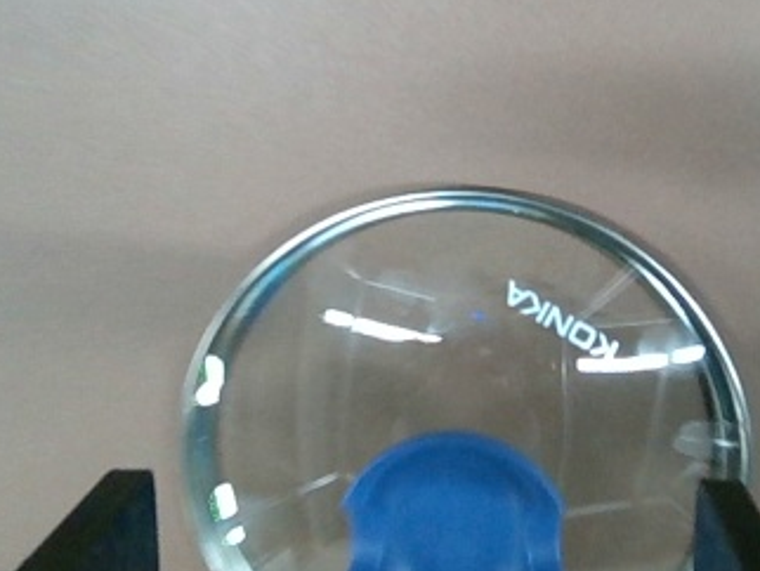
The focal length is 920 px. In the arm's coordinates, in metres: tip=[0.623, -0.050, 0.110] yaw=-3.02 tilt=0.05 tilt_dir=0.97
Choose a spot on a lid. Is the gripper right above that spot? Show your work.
Lid: pixel (501, 317)
Where the gripper would land: (462, 344)
Offset right in the image: about 0.012 m
Offset up in the image: about 0.009 m
Image right, in the arm's axes = (cos(yaw), sin(yaw)) = (cos(-3.02), sin(-3.02)) = (-0.993, -0.121)
Image up, in the arm's axes = (-sin(yaw), cos(yaw)) = (0.121, -0.993)
Move = offset right * image right + offset up * image up = 0.012 * (-0.993, -0.121) + 0.009 * (0.121, -0.993) = (-0.011, -0.010) m
New position = tip + move = (0.623, -0.050) + (-0.011, -0.010) = (0.612, -0.060) m
Length of the move = sqrt((-0.011)^2 + (-0.010)^2) = 0.015 m
Lined up (within 0.02 m)? 0.015 < 0.02, so yes
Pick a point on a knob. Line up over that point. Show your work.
Knob: pixel (447, 541)
Where the gripper would land: (462, 344)
Offset right in the image: about -0.002 m
Offset up in the image: about -0.035 m
Image right, in the arm's axes = (cos(yaw), sin(yaw)) = (cos(-3.02), sin(-3.02)) = (-0.993, -0.121)
Image up, in the arm's axes = (-sin(yaw), cos(yaw)) = (0.121, -0.993)
Move = offset right * image right + offset up * image up = -0.002 * (-0.993, -0.121) + (-0.035) * (0.121, -0.993) = (-0.002, 0.035) m
New position = tip + move = (0.623, -0.050) + (-0.002, 0.035) = (0.621, -0.015) m
Length of the move = sqrt((-0.002)^2 + 0.035^2) = 0.035 m
Lined up already (within 0.02 m)? 0.035 >= 0.02, so no
